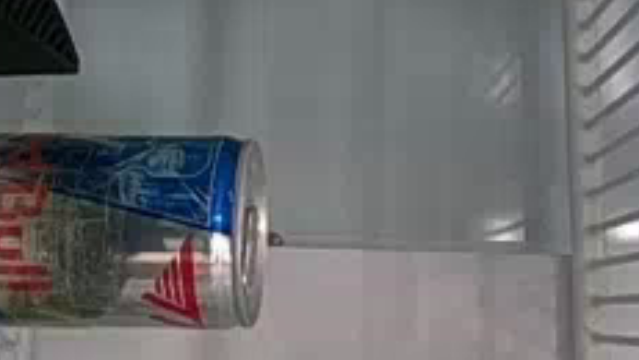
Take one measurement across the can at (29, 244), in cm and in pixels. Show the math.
Real span ~ 4.7 cm
Edge pixels: (28, 322), (31, 136)
Span in the image = sqrt((31 - 28)**2 + (322 - 136)**2) = 186 px
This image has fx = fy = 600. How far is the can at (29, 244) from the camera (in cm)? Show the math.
Distance from the camera = focal length * real span / span in the image = 600 * 4.7 / 186 = 15.2 cm
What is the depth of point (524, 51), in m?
0.312
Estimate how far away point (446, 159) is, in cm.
30.8
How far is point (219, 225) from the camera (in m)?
0.142
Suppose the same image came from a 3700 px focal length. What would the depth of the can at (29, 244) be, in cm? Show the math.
Distance from the camera = focal length * real span / span in the image = 3700 * 4.7 / 186 = 93.5 cm
